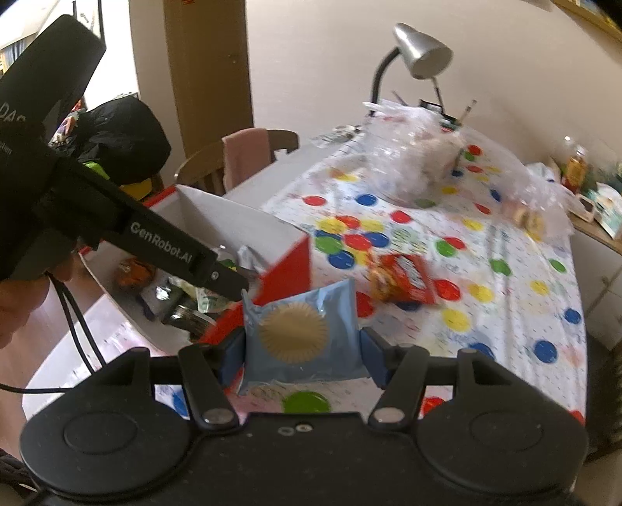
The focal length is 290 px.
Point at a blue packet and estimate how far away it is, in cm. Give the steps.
Pixel: (301, 337)
Endpoints: (293, 295), (304, 382)
Apparent size = sqrt((304 - 293)**2 + (382 - 295)**2) = 88 px
Physical size ~ 4.4 cm
Distance = focal length * physical size / apparent size = 290 * 4.4 / 88 = 14.5 cm
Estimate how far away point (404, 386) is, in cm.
6.8
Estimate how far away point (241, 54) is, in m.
2.099
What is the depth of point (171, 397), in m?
0.296
